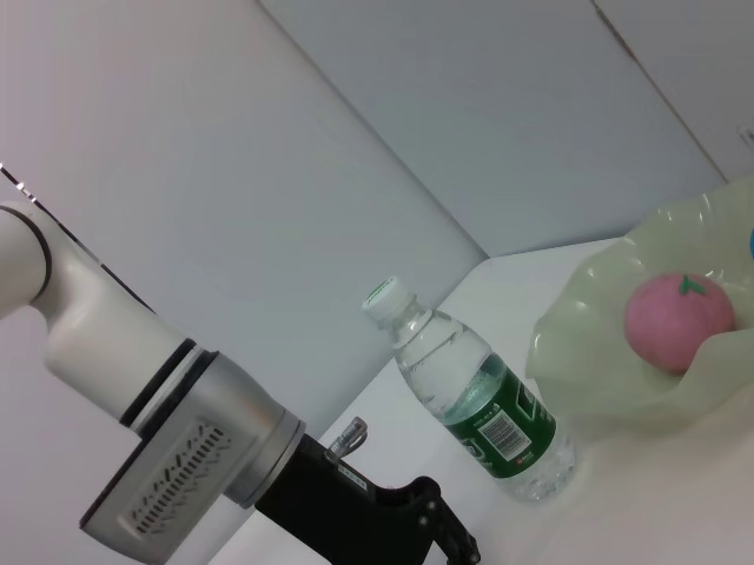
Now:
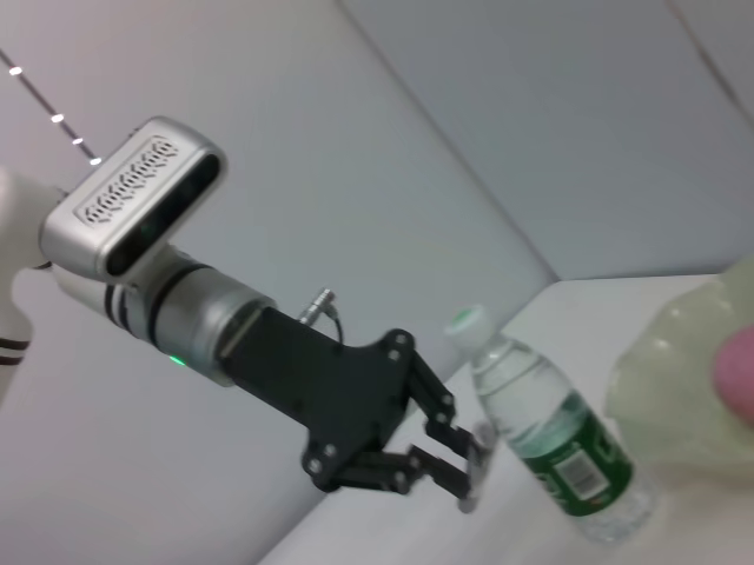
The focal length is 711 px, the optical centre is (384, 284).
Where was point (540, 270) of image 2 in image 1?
[471, 250]
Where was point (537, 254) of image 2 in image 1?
[463, 231]
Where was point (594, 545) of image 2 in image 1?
[524, 505]
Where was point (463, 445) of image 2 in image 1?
moved
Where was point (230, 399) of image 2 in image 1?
hidden
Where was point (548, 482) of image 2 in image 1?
[473, 446]
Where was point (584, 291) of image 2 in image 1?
[509, 263]
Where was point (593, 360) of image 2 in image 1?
[518, 328]
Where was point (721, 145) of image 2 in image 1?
[622, 106]
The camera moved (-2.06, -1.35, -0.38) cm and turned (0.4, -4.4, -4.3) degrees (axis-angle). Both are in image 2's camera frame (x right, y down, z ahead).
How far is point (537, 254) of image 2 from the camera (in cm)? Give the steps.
Same point in image 1: (463, 231)
Lens distortion: small
With the camera's turn undone = (463, 231) rotated by (-0.4, 4.4, 4.3) degrees = (522, 244)
Disparity in x = 522 − 537 = -15 px
Pixels from centre = 522 − 384 = 138 px
Depth = (focal length × move right − pixels from centre × move ahead) ÷ disparity = (711 × (-2.06) − 138 × (-0.38)) ÷ (-15) = (-1464.66 − (-52.44)) ÷ (-15) = -1412.22 ÷ (-15) = 94.1 cm
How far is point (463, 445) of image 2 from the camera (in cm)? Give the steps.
Same point in image 1: it moved, so can't triangulate
Depth ≈ 42.5 cm
